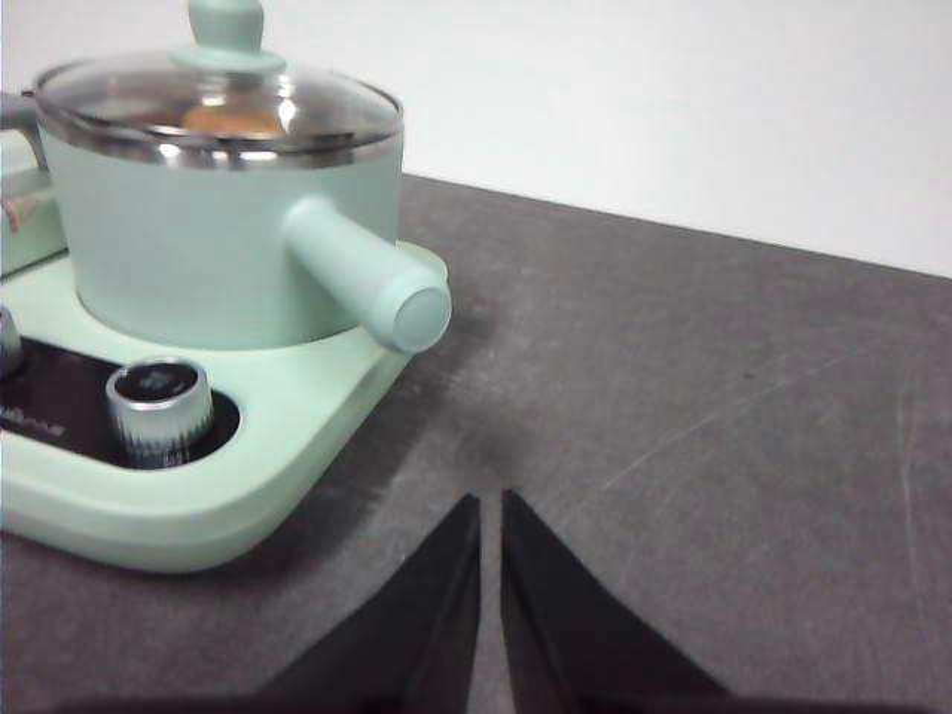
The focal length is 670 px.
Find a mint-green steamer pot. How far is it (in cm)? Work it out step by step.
Position in the image: (219, 238)
Edge pixels: (66, 231), (401, 153)
Span in pixels = sqrt((401 - 66)**2 + (231 - 153)**2) = 344 px
Actual span ~ 14.8 cm
Distance = focal length * actual span / span in pixels = 670 * 14.8 / 344 = 28.8 cm
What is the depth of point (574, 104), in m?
0.676
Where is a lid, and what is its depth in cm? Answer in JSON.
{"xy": [216, 103], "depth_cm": 26.5}
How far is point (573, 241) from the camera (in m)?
0.623
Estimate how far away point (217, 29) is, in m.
0.288
